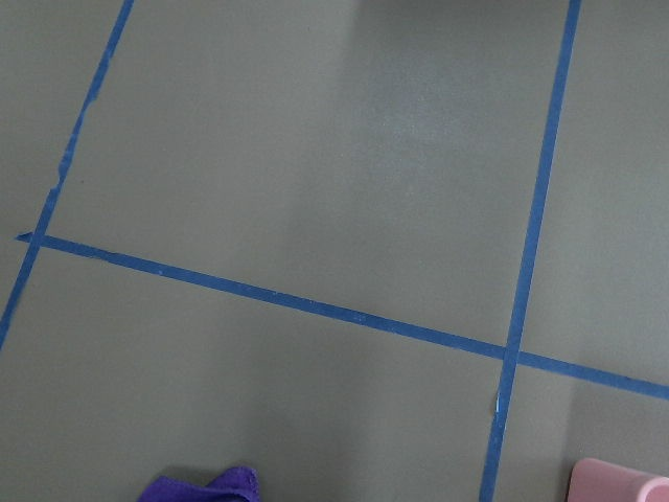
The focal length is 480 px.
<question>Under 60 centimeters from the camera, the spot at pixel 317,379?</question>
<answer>yes</answer>
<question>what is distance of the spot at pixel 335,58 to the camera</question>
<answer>42.8 centimeters</answer>
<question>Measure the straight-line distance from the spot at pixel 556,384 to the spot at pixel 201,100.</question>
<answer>37.3 centimeters</answer>
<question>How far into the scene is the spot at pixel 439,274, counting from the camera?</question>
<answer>38.7 centimeters</answer>
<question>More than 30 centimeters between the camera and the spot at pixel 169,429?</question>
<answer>yes</answer>
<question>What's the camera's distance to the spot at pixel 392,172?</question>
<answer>40.5 centimeters</answer>
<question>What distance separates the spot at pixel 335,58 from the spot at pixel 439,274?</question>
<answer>21.1 centimeters</answer>
